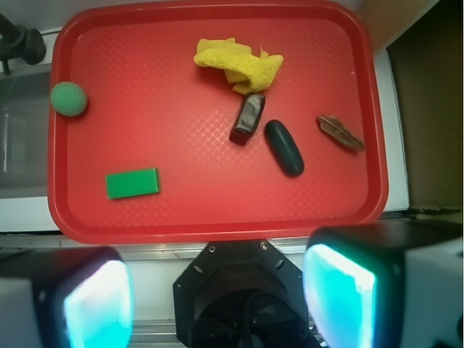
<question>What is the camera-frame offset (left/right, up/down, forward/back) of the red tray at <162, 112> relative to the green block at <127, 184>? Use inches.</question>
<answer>1.5 in right / 3.7 in up / 0.7 in forward</answer>
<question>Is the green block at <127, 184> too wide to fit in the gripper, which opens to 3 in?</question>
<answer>no</answer>
